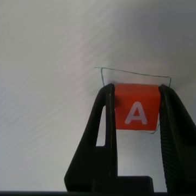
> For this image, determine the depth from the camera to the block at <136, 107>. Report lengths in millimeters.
~113 mm
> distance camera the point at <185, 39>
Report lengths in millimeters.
~100 mm
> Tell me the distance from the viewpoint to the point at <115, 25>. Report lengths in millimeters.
~105 mm
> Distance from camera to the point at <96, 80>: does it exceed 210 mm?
no
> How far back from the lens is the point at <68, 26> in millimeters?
~112 mm
